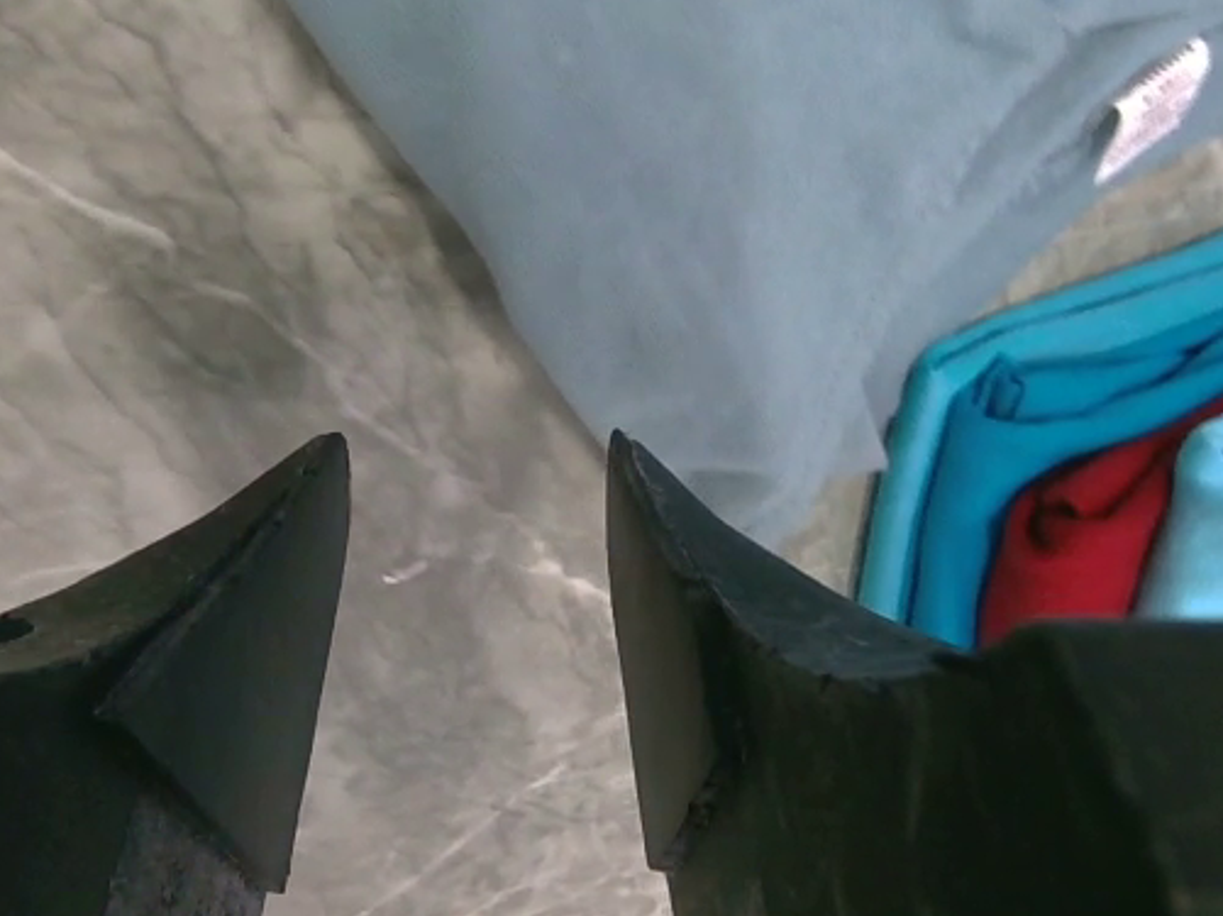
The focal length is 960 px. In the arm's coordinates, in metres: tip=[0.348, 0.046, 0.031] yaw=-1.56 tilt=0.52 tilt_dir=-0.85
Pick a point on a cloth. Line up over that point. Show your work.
Cloth: pixel (1207, 570)
Where the gripper would land: (428, 388)
Gap right in the picture ≈ 0.138 m
Gap up in the picture ≈ -0.043 m
Picture right, in the arm's axes = (cos(yaw), sin(yaw)) = (cos(-1.56), sin(-1.56)) = (0.011, -1.000)
Picture up, in the arm's axes = (-sin(yaw), cos(yaw)) = (1.000, 0.011)
Move = gap right · picture right + gap up · picture up = 0.138 · (0.011, -1.000) + (-0.043) · (1.000, 0.011) = (-0.041, -0.138) m
New position = tip + move = (0.348, 0.046) + (-0.041, -0.138) = (0.307, -0.092) m
Length of the move = √((-0.041)² + (-0.138)²) = 0.144 m
Lined up already (within 0.02 m)? 0.144 ≥ 0.02, so no
